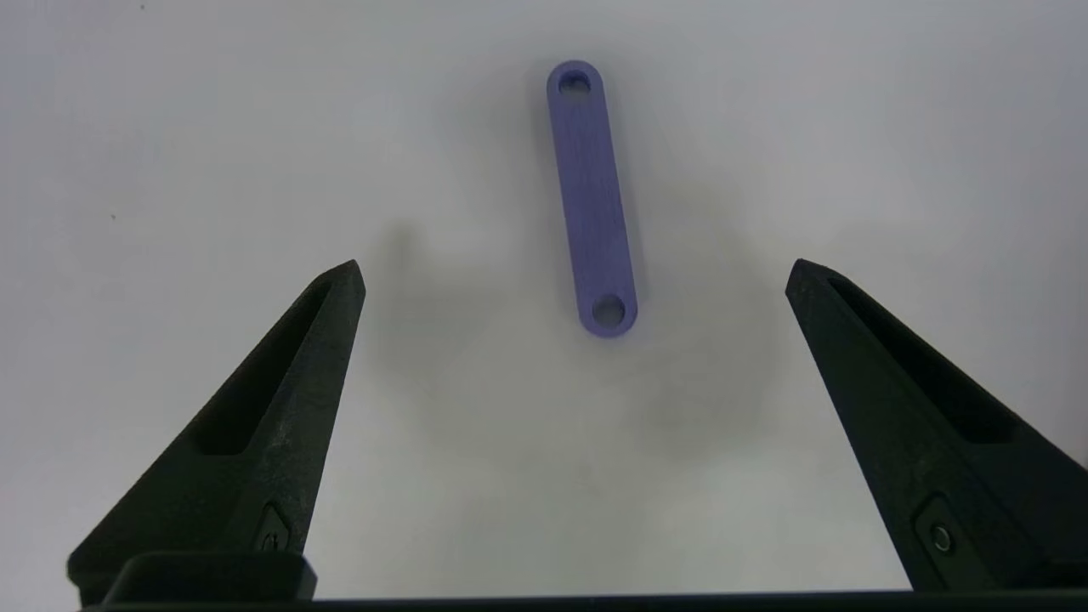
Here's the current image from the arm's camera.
**Is the purple strip at pixel (592, 197)'s width under 50mm? Yes or no?**
yes

**From end to end, how long is the purple strip at pixel (592, 197)? Roughly is fine.**
87mm

**Checking: how far is the purple strip at pixel (592, 197) from my camera right now? Roughly is fine.**
168mm

